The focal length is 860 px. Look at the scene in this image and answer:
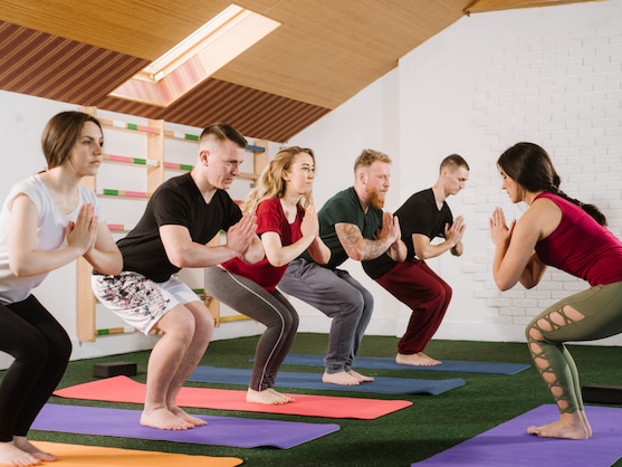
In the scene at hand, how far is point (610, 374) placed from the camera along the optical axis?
210 inches

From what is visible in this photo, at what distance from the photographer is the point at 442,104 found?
7.87m

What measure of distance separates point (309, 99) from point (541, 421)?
16.4 ft

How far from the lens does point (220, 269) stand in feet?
13.9

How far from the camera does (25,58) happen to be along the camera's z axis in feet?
18.7

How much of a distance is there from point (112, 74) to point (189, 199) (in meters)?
3.04

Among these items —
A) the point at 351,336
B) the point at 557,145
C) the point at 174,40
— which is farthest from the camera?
the point at 557,145

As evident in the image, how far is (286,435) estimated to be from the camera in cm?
343

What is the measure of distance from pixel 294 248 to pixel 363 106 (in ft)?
15.3

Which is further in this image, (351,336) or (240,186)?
(240,186)

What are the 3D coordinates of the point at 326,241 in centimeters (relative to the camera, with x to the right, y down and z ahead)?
(9, 5, 500)

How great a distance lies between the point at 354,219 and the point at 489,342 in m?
3.03

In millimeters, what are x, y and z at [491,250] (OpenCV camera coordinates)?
(1597, 153, 7612)

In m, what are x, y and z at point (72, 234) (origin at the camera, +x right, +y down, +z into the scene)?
(-0.79, 0.00, 2.86)

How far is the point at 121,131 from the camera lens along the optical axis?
6.73 m

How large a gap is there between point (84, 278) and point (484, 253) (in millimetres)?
3451

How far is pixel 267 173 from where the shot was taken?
442 centimetres

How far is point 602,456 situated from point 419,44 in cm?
560

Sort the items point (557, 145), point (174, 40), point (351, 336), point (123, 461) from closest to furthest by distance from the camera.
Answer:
point (123, 461), point (351, 336), point (174, 40), point (557, 145)

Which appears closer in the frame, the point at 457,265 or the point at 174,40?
the point at 174,40

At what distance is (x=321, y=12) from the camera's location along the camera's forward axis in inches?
268

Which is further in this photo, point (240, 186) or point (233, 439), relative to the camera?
point (240, 186)

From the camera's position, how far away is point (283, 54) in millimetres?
7224
